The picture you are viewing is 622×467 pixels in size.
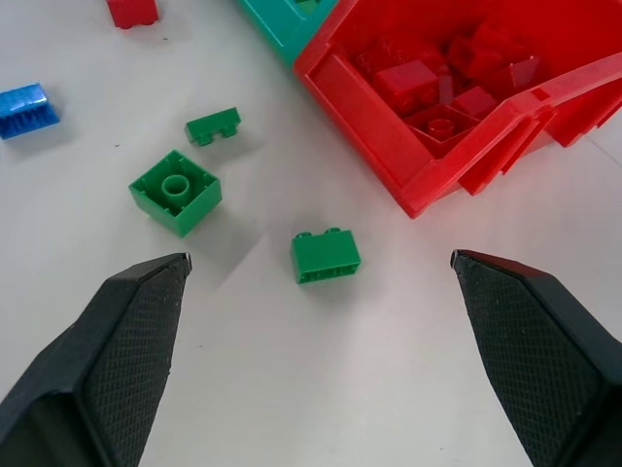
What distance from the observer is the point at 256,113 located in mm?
256

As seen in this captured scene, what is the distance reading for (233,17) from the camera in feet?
1.002

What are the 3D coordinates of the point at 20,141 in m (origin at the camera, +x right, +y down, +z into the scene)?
(-0.172, -0.055, 0.229)

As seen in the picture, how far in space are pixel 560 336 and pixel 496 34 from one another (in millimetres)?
260

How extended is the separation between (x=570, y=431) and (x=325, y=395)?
12.3cm

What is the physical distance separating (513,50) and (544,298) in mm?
248

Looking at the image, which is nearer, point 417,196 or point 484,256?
point 484,256

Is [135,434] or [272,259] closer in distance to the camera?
[135,434]

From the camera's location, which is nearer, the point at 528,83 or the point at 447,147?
the point at 447,147

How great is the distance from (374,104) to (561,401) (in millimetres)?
170

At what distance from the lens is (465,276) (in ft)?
0.323

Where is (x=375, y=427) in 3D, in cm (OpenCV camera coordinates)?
(3.0, 8.5, 16.6)

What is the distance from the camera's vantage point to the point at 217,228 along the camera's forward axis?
0.210 metres

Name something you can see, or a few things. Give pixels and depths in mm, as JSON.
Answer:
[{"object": "red bin", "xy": [438, 106], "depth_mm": 219}]

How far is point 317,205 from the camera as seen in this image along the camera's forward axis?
0.222 m

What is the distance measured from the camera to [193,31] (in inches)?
11.56

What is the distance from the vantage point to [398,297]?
198 mm

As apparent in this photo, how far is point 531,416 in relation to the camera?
7.0cm
